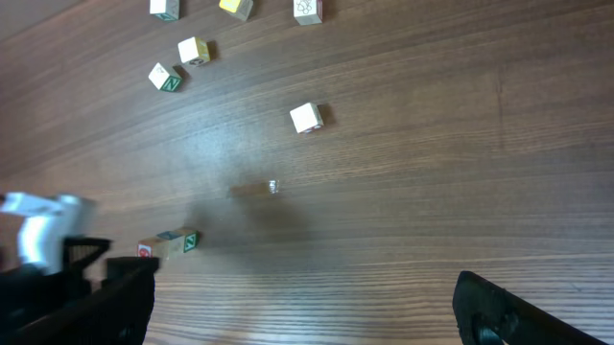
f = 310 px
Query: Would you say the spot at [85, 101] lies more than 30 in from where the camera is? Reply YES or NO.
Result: NO
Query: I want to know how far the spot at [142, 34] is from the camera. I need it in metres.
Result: Depth: 0.516 m.
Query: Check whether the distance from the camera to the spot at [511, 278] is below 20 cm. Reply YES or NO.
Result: NO
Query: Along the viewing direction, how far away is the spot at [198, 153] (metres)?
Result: About 0.495 m.
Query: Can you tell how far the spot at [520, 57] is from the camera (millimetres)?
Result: 349 mm.
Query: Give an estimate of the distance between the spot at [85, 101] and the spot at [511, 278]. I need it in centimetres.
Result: Around 72.4 cm.
